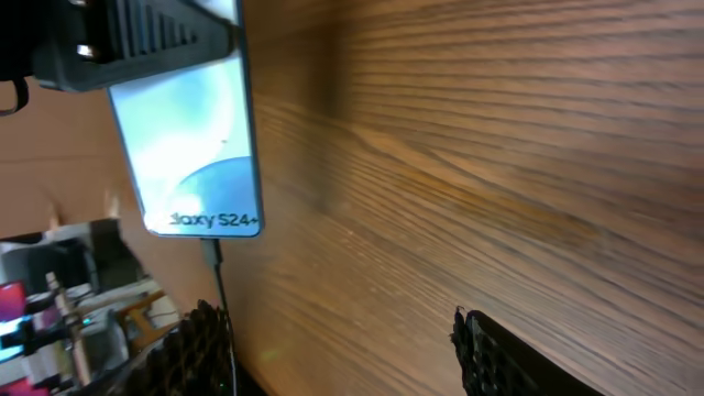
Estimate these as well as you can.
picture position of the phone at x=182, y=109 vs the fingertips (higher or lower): higher
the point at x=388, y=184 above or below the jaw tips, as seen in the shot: above
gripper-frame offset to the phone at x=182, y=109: 9.0 cm to the left, 3.4 cm up and 12.1 cm forward
